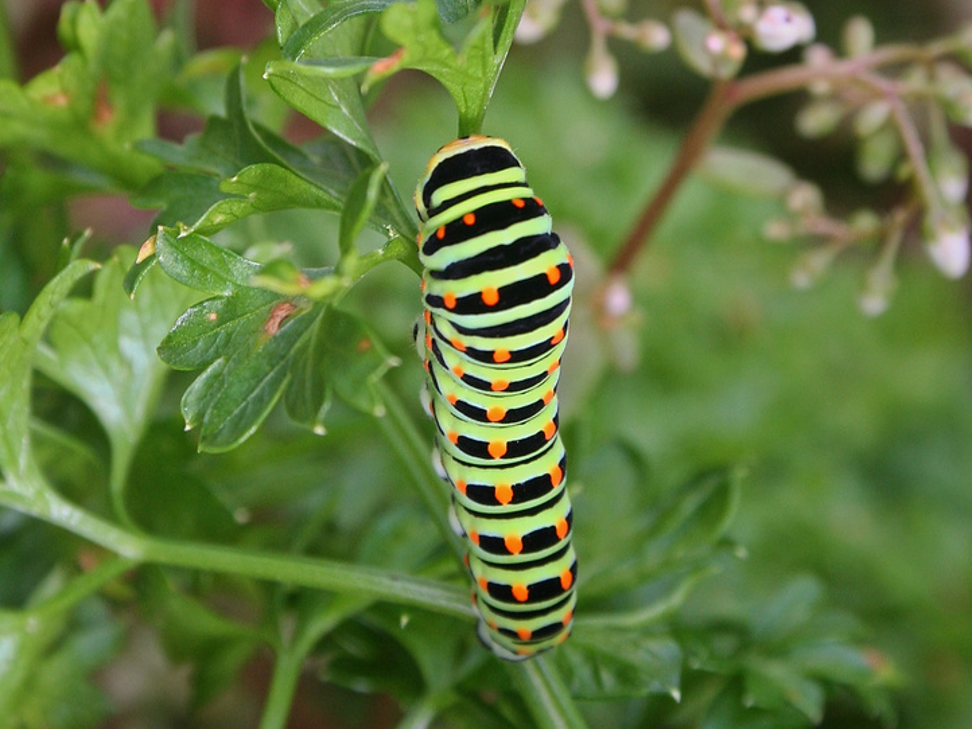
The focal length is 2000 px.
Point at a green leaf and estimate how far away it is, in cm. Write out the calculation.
Position in the image: (115, 355)
Edge pixels: (115, 491), (123, 248)
Span in pixels = sqrt((123 - 115)^2 + (491 - 248)^2) = 243 px
Physical span ≈ 1.9 cm
Depth = focal length * physical span / span in pixels = 2000 * 1.9 / 243 = 15.6 cm
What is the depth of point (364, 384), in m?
0.134
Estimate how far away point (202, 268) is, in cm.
13.4
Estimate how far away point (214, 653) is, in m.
0.168
